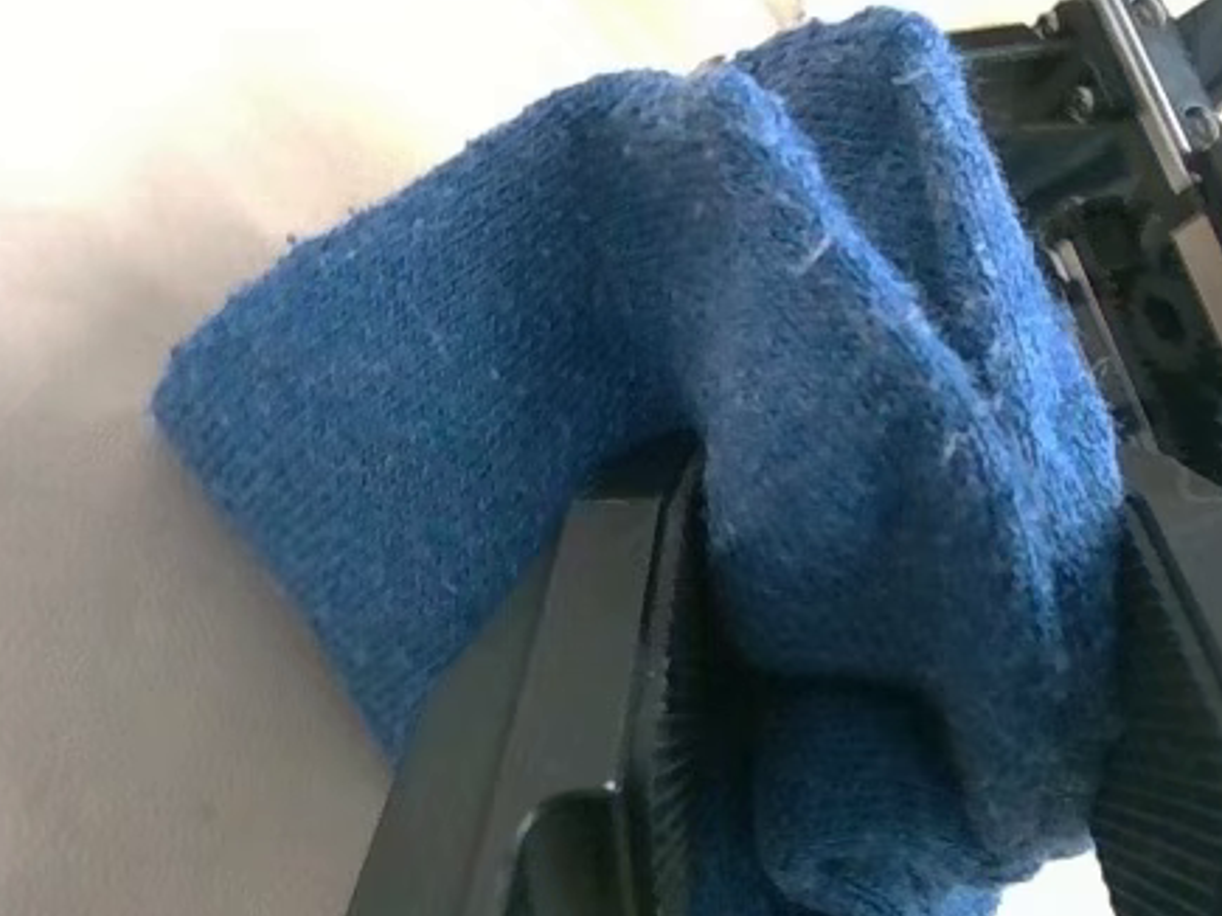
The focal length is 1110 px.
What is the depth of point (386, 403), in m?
0.09
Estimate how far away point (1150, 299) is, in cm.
15.8
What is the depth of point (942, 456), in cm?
6.7
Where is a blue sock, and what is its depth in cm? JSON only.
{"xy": [793, 349], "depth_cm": 7.1}
